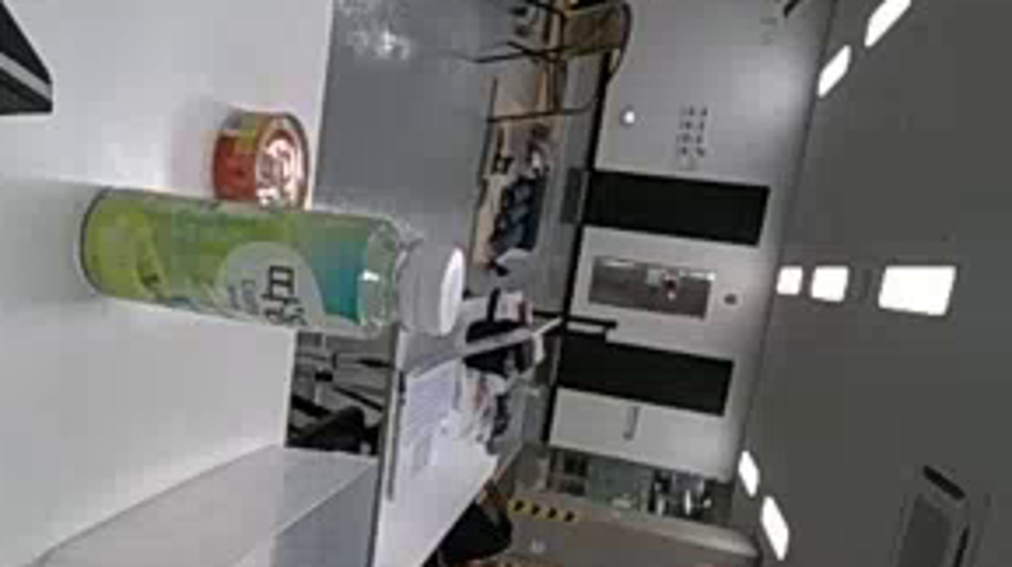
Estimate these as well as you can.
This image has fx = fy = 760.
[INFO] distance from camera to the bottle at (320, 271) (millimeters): 325
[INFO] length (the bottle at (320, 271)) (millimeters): 180
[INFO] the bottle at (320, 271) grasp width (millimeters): 50
